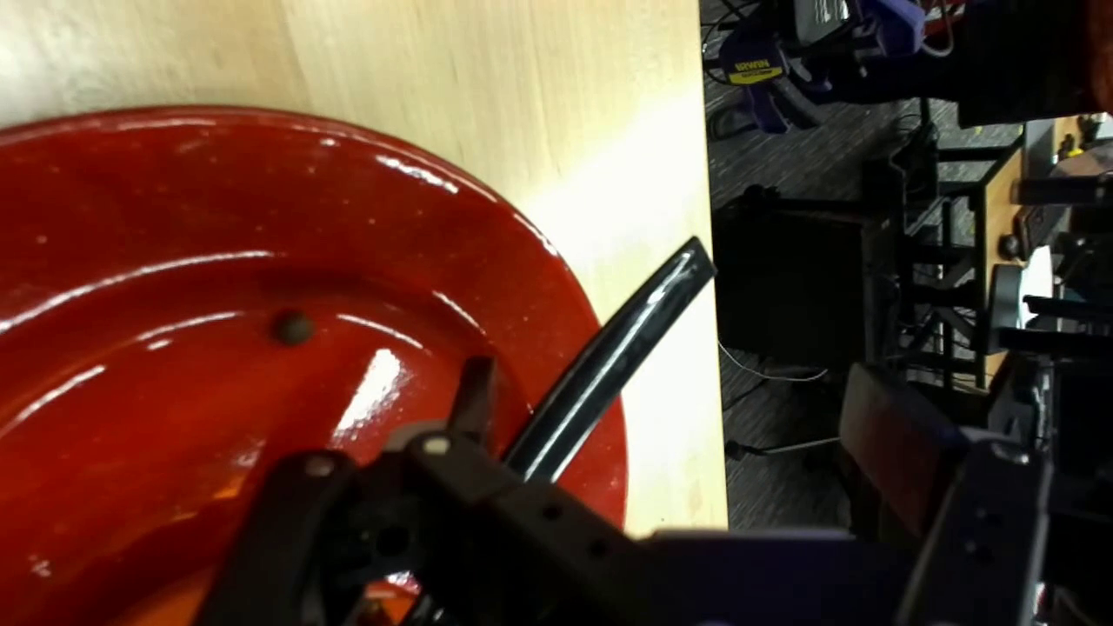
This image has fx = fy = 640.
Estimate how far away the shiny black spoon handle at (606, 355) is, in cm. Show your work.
Actual size ≈ 1.4 cm
Edge pixels: (590, 343), (632, 375)
Size in pixels = sqrt((632 - 590)^2 + (375 - 343)^2) = 53 px
Depth = focal length * actual size / size in pixels = 640 * 1.4 / 53 = 16.9 cm
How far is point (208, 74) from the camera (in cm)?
15.1
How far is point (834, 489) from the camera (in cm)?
304.5
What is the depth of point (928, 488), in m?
0.127
